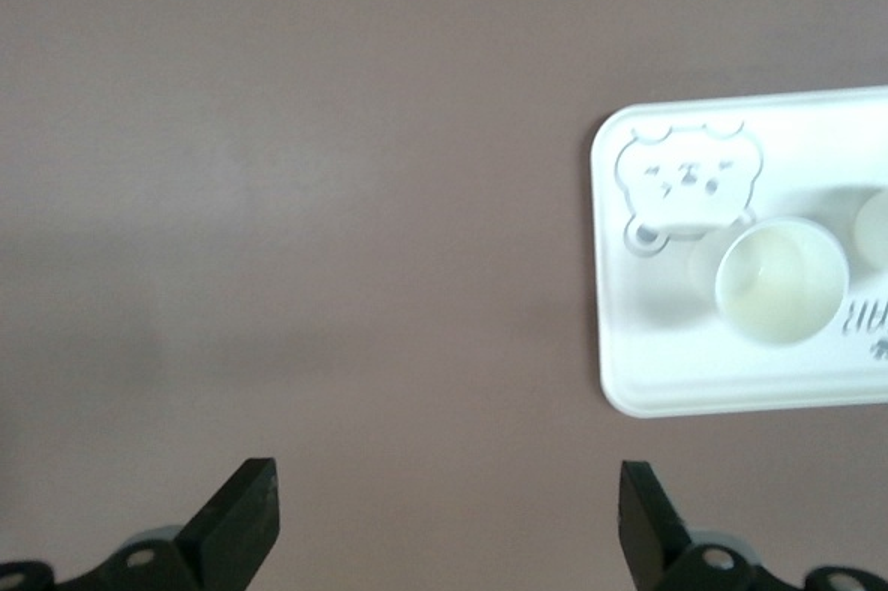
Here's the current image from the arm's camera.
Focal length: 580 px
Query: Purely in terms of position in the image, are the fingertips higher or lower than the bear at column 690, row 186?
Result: lower
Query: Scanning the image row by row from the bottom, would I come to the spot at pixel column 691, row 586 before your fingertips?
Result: yes
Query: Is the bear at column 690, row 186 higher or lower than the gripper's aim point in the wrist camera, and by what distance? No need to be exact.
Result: 0.10 meters up
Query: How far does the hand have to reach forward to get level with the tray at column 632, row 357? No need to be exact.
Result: approx. 0.26 meters
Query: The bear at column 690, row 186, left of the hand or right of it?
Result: right
